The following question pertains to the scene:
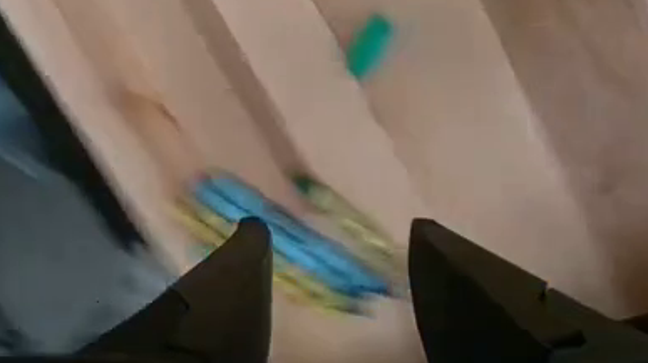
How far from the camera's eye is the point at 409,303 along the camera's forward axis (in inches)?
9.62

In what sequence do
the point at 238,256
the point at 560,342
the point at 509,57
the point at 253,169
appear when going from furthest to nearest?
the point at 253,169, the point at 509,57, the point at 238,256, the point at 560,342

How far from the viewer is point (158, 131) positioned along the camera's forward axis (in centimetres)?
24.0

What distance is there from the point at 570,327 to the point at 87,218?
0.837ft

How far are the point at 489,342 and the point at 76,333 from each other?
29.5cm

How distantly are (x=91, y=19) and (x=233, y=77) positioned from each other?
0.225ft

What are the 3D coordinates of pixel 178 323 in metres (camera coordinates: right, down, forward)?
(-0.017, 0.017, 0.064)

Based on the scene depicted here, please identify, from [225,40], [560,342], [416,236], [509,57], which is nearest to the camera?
[560,342]

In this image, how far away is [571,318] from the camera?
69 millimetres

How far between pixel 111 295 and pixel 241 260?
0.759 ft

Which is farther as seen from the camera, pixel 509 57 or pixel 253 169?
pixel 253 169

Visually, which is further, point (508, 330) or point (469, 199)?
point (469, 199)

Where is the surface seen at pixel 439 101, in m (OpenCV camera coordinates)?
(0.042, -0.030, 0.202)

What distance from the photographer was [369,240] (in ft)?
0.77

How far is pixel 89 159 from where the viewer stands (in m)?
0.26

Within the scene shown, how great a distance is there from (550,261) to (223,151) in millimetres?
140

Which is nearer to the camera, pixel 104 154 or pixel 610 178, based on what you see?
pixel 610 178

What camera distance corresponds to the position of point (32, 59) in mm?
241

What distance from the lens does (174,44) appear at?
0.22 meters

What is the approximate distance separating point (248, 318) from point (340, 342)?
195mm

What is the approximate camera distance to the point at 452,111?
203mm

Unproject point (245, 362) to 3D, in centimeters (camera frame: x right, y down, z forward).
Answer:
(-1.1, 2.5, 7.7)

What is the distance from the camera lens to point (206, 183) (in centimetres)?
24.5
